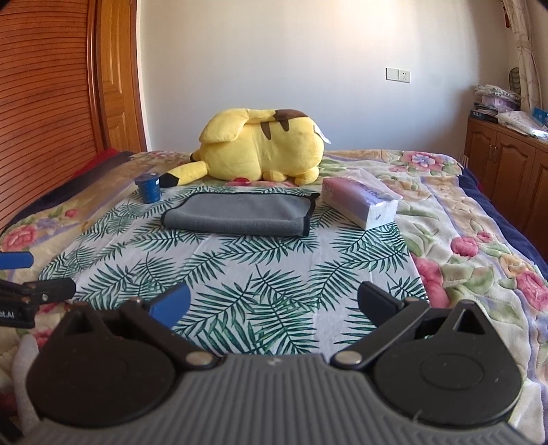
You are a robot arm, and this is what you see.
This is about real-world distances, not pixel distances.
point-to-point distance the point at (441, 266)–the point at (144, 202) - 681 mm
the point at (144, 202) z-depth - 591 mm
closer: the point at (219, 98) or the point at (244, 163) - the point at (244, 163)
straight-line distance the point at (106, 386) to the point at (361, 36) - 1815 mm
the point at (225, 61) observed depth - 1460 mm
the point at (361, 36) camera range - 1224 mm
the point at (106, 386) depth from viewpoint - 39 mm
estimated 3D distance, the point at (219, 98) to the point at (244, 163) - 1188 mm
